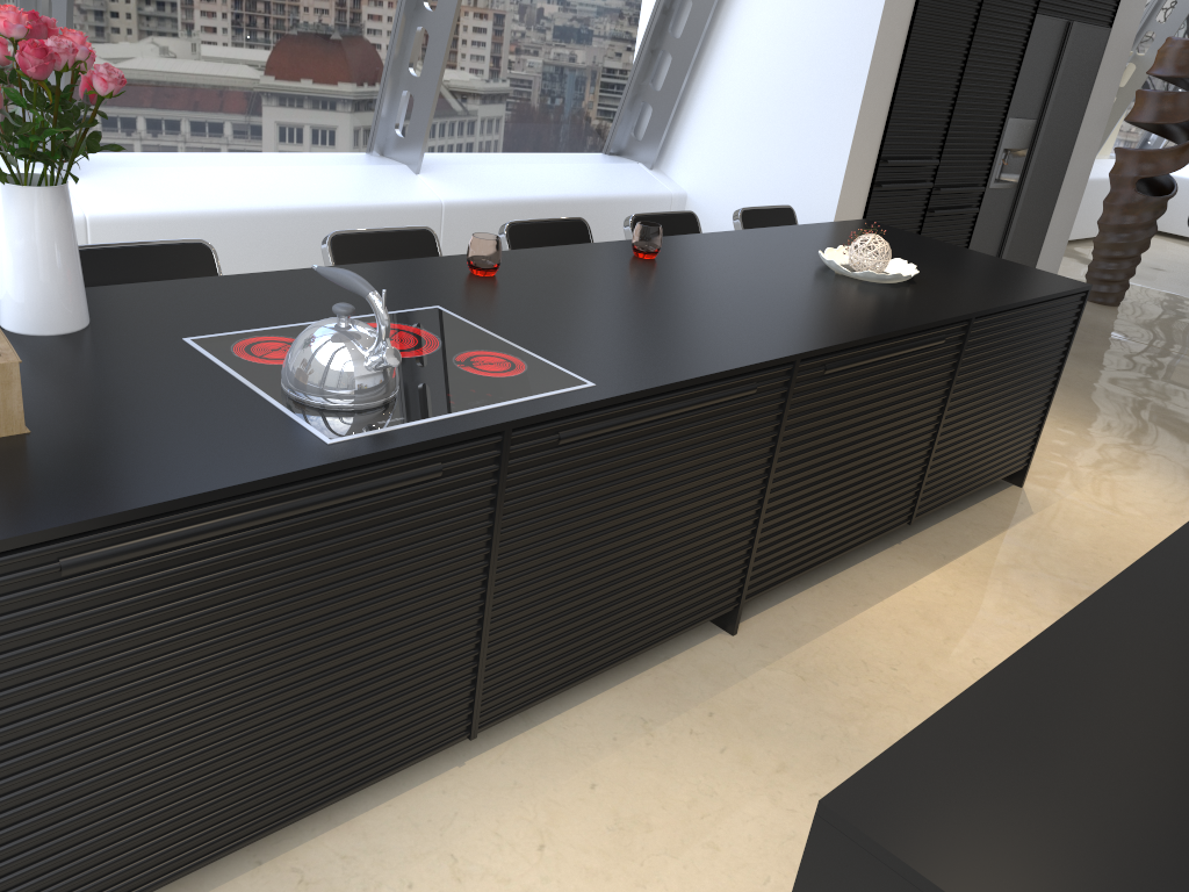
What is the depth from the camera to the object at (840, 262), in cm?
351.4
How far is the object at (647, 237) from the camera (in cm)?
327.5
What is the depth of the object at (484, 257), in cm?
283.4
